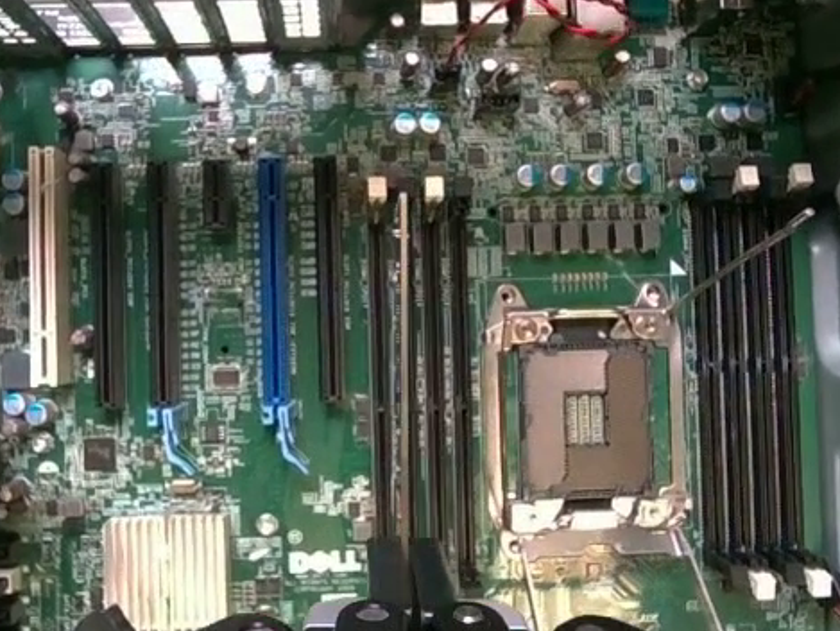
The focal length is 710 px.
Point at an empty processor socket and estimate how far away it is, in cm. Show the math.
Position in the image: (581, 423)
Opposite edges: (580, 309), (589, 547)
Size in pixels = √((589 − 580)² + (547 − 309)²) = 238 px
Real size ≈ 8.7 cm
Distance from the camera = focal length × real size ÷ size in pixels = 710 × 8.7 ÷ 238 = 26.0 cm
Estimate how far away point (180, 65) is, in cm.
26.9
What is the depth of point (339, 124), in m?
0.269
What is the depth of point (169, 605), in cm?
25.6
